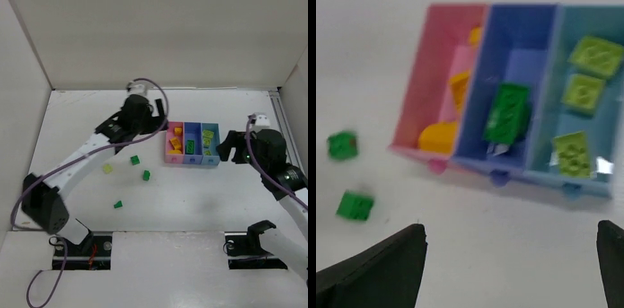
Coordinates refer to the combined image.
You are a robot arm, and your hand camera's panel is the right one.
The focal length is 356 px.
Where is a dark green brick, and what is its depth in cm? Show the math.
Location: (508, 112)
Endpoints: (499, 144), (519, 85)
Size in pixels = sqrt((519 - 499)**2 + (144 - 85)**2) = 62 px
True size ~ 6.5 cm
Distance from the camera = focal length * true size / size in pixels = 356 * 6.5 / 62 = 37.3 cm
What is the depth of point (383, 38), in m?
0.483
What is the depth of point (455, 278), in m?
0.391
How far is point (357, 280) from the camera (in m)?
0.089
